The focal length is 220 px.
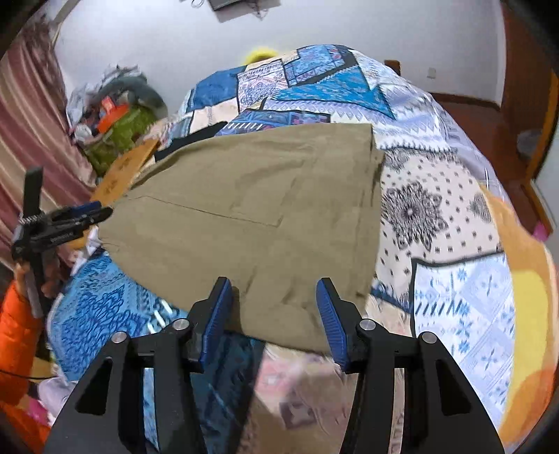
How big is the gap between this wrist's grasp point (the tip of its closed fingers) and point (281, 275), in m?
0.01

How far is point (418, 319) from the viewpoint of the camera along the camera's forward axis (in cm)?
15.9

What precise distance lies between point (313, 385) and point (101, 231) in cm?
26.2

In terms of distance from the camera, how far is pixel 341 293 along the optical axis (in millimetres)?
125

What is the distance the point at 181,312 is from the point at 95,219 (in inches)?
8.65

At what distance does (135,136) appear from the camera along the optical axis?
1040 mm

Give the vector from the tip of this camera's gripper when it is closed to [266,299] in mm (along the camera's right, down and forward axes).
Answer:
(-5, 3, -8)

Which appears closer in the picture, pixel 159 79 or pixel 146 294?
pixel 146 294

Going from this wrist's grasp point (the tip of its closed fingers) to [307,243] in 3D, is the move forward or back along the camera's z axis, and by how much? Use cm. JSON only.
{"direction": "forward", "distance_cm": 2.1}

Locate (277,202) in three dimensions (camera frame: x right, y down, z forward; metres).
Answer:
(0.004, -0.025, 0.180)

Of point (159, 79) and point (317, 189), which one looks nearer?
point (317, 189)

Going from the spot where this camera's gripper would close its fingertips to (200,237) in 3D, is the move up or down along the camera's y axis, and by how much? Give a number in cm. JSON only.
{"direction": "up", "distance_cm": 3.2}

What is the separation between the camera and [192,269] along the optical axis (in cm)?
14.1

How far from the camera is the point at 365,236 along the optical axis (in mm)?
162

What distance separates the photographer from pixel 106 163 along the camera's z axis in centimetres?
133.8

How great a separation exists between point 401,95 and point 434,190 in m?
0.27

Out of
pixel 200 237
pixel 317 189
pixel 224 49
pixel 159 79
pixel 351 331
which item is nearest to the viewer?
pixel 351 331

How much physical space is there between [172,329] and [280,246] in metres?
0.09

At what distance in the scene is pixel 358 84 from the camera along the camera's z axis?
0.42 m

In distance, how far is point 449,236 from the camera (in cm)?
18.6

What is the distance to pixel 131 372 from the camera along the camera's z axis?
0.173 feet

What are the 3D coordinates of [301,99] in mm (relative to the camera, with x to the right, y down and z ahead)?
(56, -260, 363)

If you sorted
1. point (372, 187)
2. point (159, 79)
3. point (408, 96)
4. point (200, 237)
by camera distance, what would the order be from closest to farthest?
point (200, 237) → point (372, 187) → point (408, 96) → point (159, 79)

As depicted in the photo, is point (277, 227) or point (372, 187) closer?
point (277, 227)

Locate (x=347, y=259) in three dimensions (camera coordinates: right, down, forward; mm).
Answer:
(51, 19, 143)

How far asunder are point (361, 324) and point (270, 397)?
0.06 m

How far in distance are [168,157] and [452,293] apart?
396 millimetres
